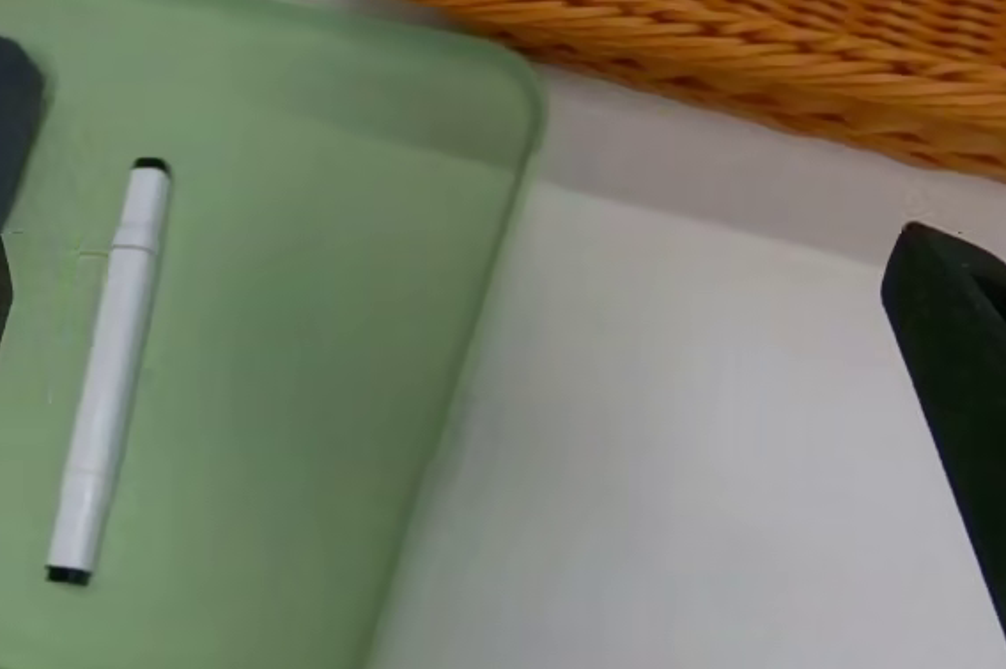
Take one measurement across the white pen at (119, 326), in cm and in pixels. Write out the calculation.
Physical span ~ 15.0 cm
Opposite edges: (68, 582), (154, 159)
Span in the image = sqrt((154 - 68)**2 + (582 - 159)**2) = 432 px
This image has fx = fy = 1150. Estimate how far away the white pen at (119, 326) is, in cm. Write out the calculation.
Distance from the camera = focal length * physical span / span in the image = 1150 * 15.0 / 432 = 39.9 cm
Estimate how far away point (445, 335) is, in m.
0.39
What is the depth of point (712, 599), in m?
0.35
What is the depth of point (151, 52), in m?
0.45
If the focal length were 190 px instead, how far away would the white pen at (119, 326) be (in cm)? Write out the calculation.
Distance from the camera = focal length * physical span / span in the image = 190 * 15.0 / 432 = 6.6 cm
